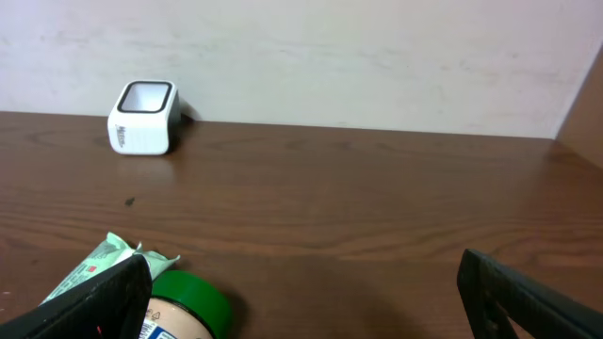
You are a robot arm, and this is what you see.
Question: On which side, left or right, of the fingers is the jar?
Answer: left

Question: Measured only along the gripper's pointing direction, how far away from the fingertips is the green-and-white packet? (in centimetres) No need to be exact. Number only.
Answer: 15

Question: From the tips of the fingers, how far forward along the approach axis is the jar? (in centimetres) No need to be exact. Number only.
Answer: 7

